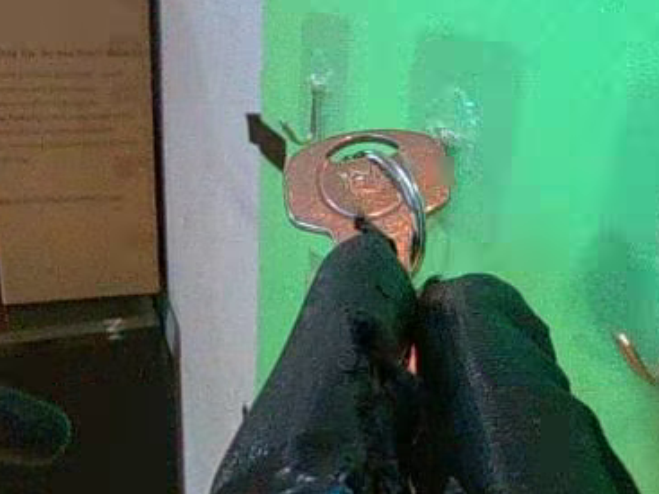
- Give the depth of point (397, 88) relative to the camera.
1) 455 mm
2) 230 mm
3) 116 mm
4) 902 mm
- 2
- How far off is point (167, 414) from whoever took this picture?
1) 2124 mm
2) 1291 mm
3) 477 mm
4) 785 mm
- 4
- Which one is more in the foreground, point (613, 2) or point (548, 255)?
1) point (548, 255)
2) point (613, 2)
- 2
